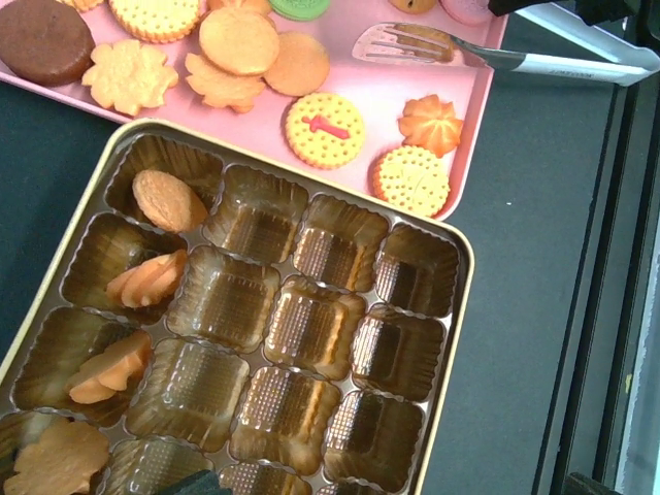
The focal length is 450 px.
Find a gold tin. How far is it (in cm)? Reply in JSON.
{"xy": [286, 397], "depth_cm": 23.6}
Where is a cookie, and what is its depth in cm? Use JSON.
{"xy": [42, 43], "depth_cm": 22.5}
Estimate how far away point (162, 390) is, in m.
0.209
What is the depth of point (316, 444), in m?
0.212
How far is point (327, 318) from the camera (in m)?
0.251
